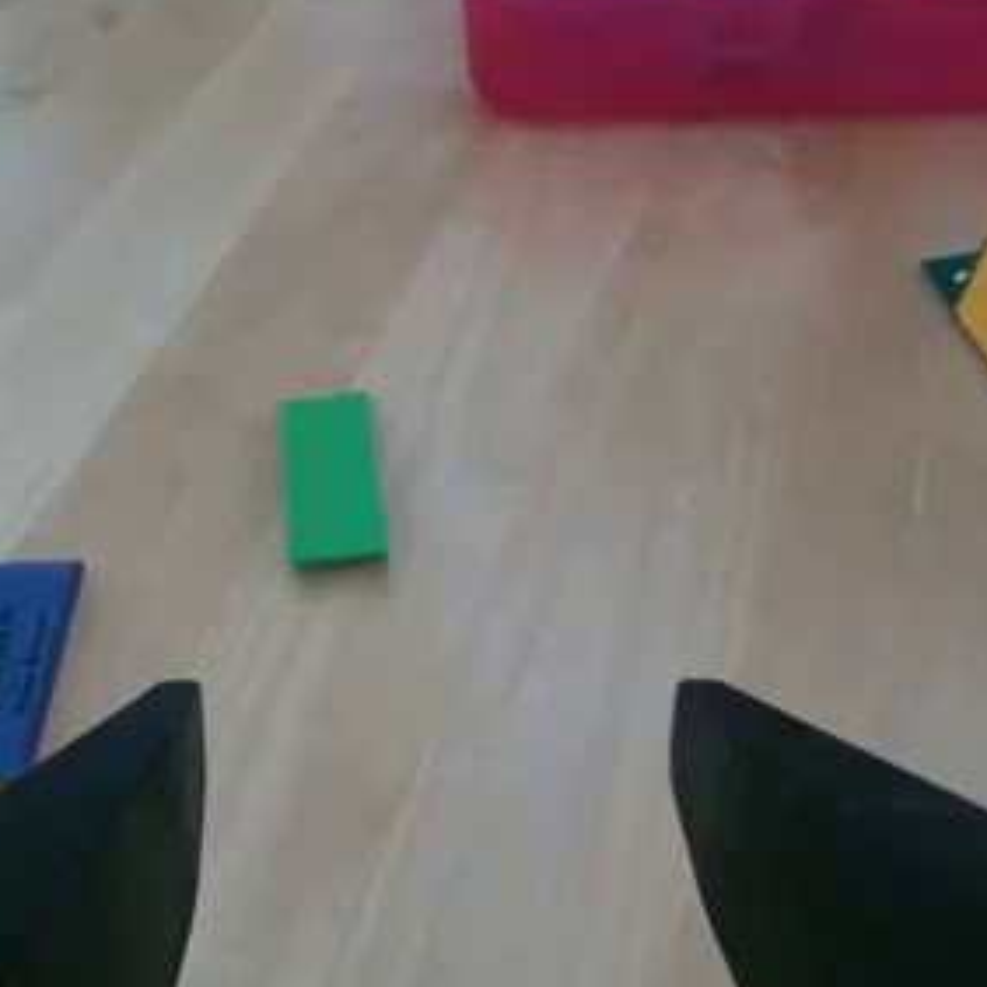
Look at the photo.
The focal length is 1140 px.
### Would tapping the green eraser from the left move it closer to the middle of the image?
yes

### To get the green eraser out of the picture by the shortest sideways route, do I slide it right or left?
left

